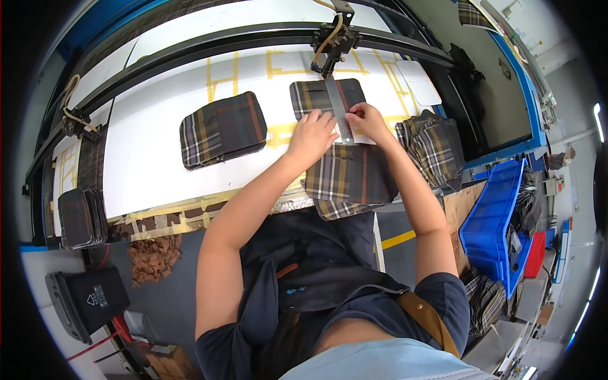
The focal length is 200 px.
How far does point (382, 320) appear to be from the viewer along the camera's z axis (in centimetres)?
22.3

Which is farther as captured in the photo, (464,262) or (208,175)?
(464,262)

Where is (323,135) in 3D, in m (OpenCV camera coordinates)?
(0.020, -0.111, 0.400)

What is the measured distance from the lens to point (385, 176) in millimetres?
454

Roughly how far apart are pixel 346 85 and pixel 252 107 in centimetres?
26.1

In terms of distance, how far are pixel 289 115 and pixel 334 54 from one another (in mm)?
180

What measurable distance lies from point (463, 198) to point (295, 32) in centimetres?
73.2

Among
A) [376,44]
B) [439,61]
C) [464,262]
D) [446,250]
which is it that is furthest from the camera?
[464,262]

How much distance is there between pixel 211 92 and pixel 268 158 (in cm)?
24.4

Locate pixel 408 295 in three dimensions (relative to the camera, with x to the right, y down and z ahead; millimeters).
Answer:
(155, 174, 255)

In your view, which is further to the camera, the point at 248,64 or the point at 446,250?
the point at 248,64

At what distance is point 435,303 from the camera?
0.669 feet

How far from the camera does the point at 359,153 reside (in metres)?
0.444

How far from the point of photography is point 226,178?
0.387m

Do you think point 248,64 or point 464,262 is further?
point 464,262

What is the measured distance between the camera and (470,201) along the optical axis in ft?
1.872

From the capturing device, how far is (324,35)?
1.040ft

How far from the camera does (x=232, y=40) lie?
0.280 m

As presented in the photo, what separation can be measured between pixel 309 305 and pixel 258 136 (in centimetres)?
34.1

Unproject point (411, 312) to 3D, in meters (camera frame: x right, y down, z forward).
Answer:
(0.144, 0.181, 0.217)

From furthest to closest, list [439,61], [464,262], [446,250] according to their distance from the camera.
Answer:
[464,262]
[439,61]
[446,250]

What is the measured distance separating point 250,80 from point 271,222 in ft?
1.506

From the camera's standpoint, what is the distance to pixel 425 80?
0.539 meters
